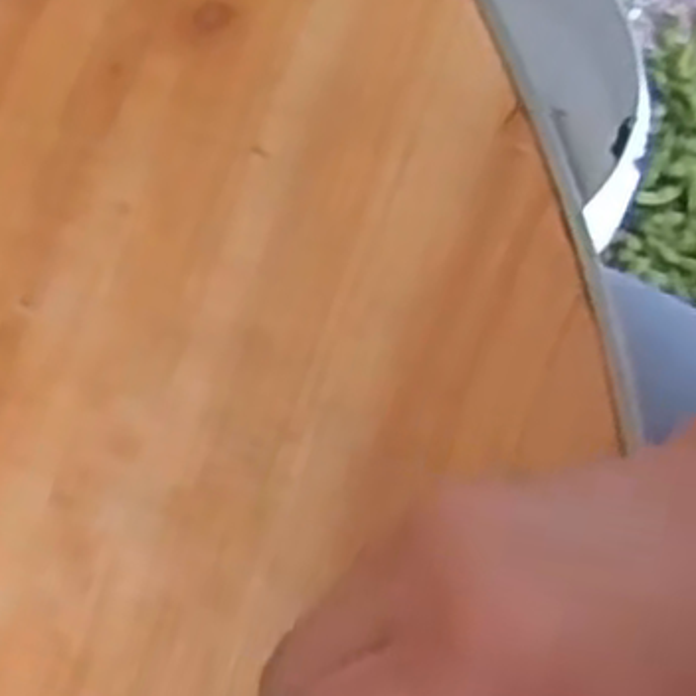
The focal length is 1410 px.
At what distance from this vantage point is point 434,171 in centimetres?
40.9

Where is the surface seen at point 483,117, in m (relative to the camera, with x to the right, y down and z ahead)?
(0.039, -0.066, 0.416)

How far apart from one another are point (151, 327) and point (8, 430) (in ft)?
0.155

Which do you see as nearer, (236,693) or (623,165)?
(236,693)

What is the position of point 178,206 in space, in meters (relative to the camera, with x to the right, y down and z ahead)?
(-0.048, -0.040, 0.402)

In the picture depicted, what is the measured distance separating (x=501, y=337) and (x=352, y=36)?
0.344 feet

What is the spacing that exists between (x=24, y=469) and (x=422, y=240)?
0.127 meters

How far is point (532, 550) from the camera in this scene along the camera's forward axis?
0.259 meters

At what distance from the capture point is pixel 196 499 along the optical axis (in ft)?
1.184

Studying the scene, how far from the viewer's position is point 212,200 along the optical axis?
1.318 feet

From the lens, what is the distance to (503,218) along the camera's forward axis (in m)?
0.402

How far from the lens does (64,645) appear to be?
0.343m

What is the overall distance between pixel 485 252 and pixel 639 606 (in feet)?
0.520

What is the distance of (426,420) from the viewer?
0.373 metres

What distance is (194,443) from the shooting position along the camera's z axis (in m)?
0.368

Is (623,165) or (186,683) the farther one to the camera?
(623,165)

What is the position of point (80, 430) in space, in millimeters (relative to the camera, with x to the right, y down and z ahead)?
(-70, 22, 368)

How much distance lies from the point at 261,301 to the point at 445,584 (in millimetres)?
155

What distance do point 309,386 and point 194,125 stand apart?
0.088m

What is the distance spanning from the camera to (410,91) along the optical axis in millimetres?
419
